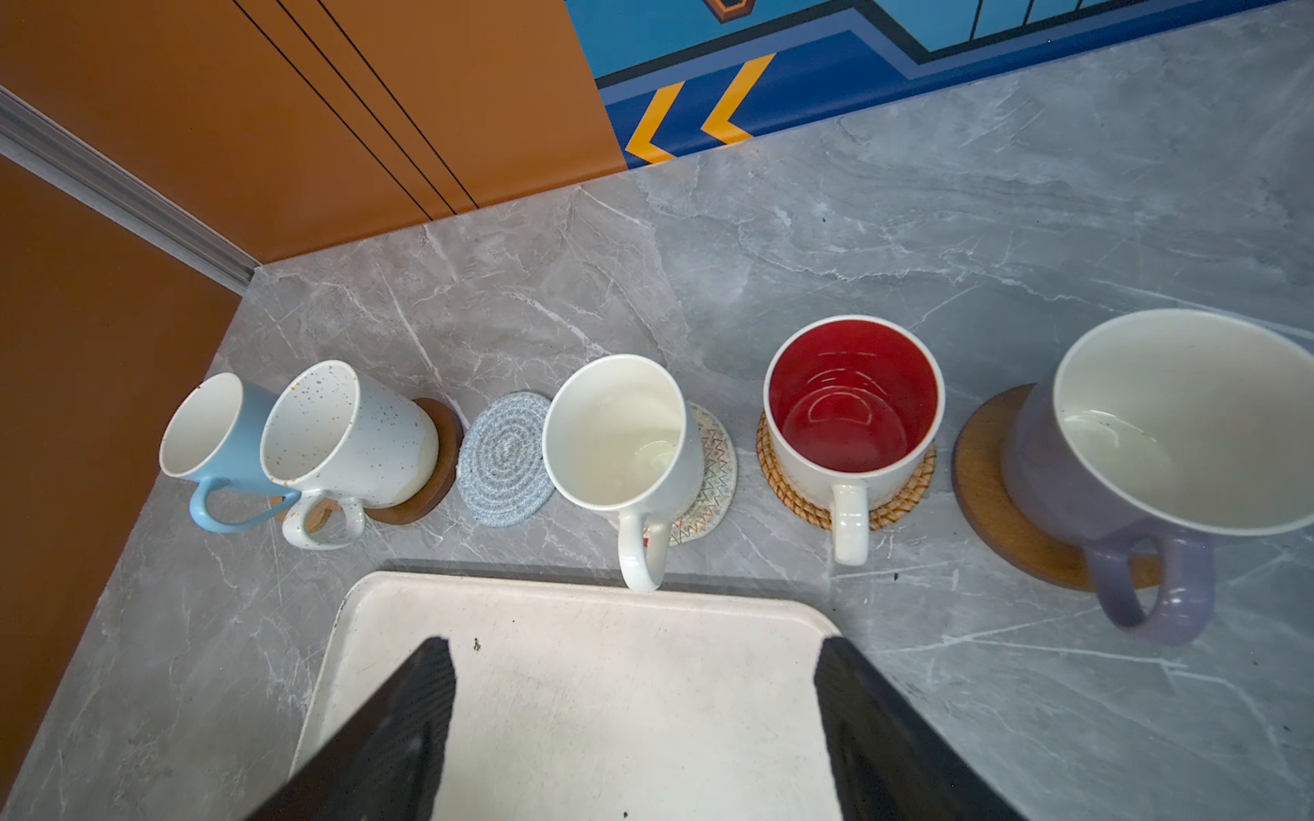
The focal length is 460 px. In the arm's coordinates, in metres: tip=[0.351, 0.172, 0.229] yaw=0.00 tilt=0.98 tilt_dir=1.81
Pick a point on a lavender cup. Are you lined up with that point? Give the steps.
Lavender cup: pixel (1172, 440)
Where the gripper would land, going straight down: (757, 650)
Gap right in the image ≈ 0.216 m
Gap up in the image ≈ 0.085 m
Image right, in the arm's axes = (cos(yaw), sin(yaw)) = (cos(0.00), sin(0.00)) = (1.000, 0.000)
Image up, in the arm's axes = (-sin(yaw), cos(yaw)) = (0.000, 1.000)
Move = gap right × image right + gap up × image up = 0.216 × (1.000, 0.000) + 0.085 × (0.000, 1.000) = (0.216, 0.085) m
New position = tip + move = (0.351, 0.172) + (0.216, 0.085) = (0.567, 0.257) m
Distance to move = √(0.216² + 0.085²) = 0.232 m
Lined up (within 0.02 m)? 0.232 ≥ 0.02, so no
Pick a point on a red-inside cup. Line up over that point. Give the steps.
Red-inside cup: pixel (853, 412)
Where the gripper would land, going straight down: (757, 650)
Gap right in the image ≈ 0.079 m
Gap up in the image ≈ 0.129 m
Image right, in the arm's axes = (cos(yaw), sin(yaw)) = (cos(0.00), sin(0.00)) = (1.000, 0.000)
Image up, in the arm's axes = (-sin(yaw), cos(yaw)) = (0.000, 1.000)
Move = gap right × image right + gap up × image up = 0.079 × (1.000, 0.000) + 0.129 × (0.000, 1.000) = (0.079, 0.129) m
New position = tip + move = (0.351, 0.172) + (0.079, 0.129) = (0.430, 0.301) m
Distance to move = √(0.079² + 0.129²) = 0.151 m
Lined up to begin with (within 0.02 m)? 0.151 ≥ 0.02, so no
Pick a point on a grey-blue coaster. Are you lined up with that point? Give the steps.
Grey-blue coaster: pixel (505, 462)
Where the gripper would land, going straight down: (757, 650)
Gap right in the image ≈ -0.189 m
Gap up in the image ≈ 0.132 m
Image right, in the arm's axes = (cos(yaw), sin(yaw)) = (cos(0.00), sin(0.00)) = (1.000, 0.000)
Image up, in the arm's axes = (-sin(yaw), cos(yaw)) = (0.000, 1.000)
Move = gap right × image right + gap up × image up = -0.189 × (1.000, 0.000) + 0.132 × (0.000, 1.000) = (-0.189, 0.132) m
New position = tip + move = (0.351, 0.172) + (-0.189, 0.132) = (0.162, 0.304) m
Distance to move = √((-0.189)² + 0.132²) = 0.231 m
Lined up (within 0.02 m)? 0.231 ≥ 0.02, so no
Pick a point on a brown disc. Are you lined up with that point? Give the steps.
Brown disc: pixel (444, 464)
Where the gripper would land, going straight down: (757, 650)
Gap right in the image ≈ -0.247 m
Gap up in the image ≈ 0.136 m
Image right, in the arm's axes = (cos(yaw), sin(yaw)) = (cos(0.00), sin(0.00)) = (1.000, 0.000)
Image up, in the arm's axes = (-sin(yaw), cos(yaw)) = (0.000, 1.000)
Move = gap right × image right + gap up × image up = -0.247 × (1.000, 0.000) + 0.136 × (0.000, 1.000) = (-0.247, 0.136) m
New position = tip + move = (0.351, 0.172) + (-0.247, 0.136) = (0.104, 0.308) m
Distance to move = √((-0.247)² + 0.136²) = 0.282 m
Lined up (within 0.02 m)? 0.282 ≥ 0.02, so no
